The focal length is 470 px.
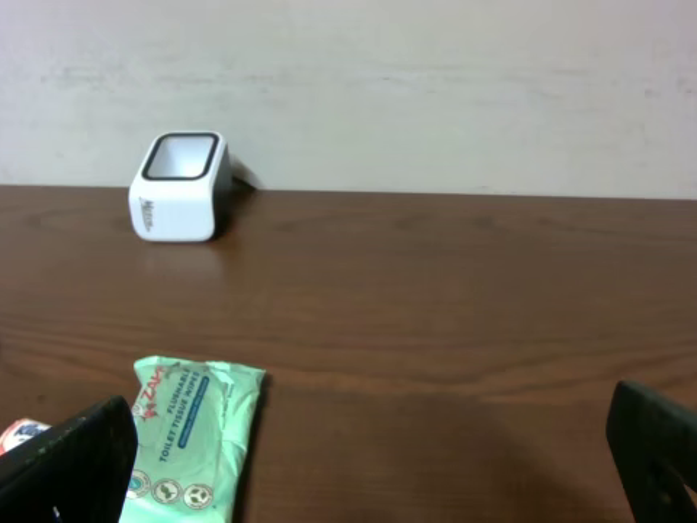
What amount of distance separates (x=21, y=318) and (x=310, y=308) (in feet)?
0.796

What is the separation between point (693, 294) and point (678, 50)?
0.278 meters

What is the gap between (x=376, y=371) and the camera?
33.4 centimetres

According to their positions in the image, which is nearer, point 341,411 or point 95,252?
point 341,411

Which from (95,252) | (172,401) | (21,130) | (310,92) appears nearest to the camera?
(172,401)

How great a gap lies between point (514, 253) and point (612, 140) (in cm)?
21.4

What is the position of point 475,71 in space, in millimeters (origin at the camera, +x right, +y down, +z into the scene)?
(144, -214, 526)

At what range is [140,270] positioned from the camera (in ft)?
1.513

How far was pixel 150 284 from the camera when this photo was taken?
17.34 inches

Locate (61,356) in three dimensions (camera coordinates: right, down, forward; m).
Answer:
(-0.215, 0.071, 0.358)

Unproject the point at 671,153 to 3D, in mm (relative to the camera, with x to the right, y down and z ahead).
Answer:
(387, -129, 548)

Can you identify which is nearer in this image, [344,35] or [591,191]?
[344,35]

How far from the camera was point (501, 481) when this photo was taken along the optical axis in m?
0.258

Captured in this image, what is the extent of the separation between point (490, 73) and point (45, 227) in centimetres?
53.7

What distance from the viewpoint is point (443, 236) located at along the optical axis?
1.649ft

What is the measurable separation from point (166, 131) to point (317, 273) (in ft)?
1.011

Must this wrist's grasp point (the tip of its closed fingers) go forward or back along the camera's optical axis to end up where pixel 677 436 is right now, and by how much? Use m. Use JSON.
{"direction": "back", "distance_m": 0.022}

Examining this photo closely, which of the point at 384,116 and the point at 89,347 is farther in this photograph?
the point at 384,116

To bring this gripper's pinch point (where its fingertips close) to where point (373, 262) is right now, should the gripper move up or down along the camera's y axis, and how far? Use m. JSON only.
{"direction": "up", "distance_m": 0.034}

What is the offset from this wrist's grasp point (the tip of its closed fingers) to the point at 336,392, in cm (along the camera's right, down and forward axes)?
(-1.1, 5.4, 22.3)

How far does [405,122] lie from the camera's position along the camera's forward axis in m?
0.562

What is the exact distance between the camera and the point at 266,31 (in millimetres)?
528

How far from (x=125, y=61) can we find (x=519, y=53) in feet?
1.497

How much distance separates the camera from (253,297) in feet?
1.368

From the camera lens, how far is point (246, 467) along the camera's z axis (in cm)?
27.2

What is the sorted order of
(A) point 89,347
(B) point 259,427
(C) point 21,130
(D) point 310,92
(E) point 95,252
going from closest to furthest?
1. (B) point 259,427
2. (A) point 89,347
3. (E) point 95,252
4. (D) point 310,92
5. (C) point 21,130

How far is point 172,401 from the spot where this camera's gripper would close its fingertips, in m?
0.202
